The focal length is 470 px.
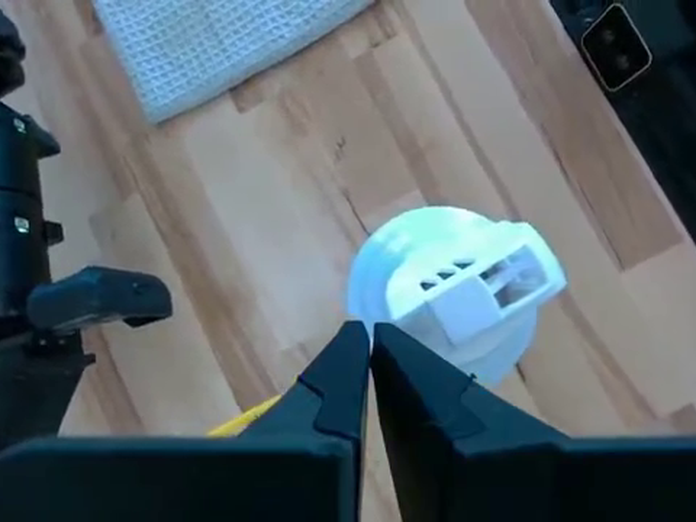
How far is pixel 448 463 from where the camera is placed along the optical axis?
0.059 meters

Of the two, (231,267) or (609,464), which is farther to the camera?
(231,267)

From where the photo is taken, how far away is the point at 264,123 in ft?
1.119

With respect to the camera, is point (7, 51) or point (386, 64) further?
point (386, 64)

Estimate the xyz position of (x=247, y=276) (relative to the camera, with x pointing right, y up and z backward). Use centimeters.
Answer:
(-7.1, -1.1, -32.8)

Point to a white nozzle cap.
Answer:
[453, 283]

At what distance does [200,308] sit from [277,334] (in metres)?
0.059

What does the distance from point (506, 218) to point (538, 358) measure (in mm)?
95

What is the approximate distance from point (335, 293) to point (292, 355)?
0.052 m

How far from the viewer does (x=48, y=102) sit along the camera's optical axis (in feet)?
1.174

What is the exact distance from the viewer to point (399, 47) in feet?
1.104

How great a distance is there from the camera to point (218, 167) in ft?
1.114

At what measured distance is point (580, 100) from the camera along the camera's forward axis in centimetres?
32.2

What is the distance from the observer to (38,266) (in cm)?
23.0

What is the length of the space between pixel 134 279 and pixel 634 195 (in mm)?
309

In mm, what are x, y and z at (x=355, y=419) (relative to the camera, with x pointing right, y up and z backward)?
(1, -21, -62)

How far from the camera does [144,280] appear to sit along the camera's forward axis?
0.206 m
